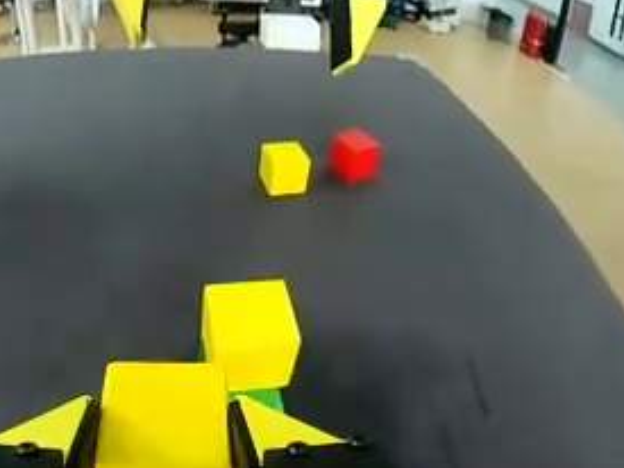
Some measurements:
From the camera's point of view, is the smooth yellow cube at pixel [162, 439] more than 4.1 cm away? Yes.
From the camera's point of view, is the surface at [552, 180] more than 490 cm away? No.
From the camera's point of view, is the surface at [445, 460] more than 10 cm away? Yes.
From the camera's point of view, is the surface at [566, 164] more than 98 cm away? Yes.
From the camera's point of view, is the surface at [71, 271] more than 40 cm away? No.
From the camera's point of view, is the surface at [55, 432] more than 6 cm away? Yes.
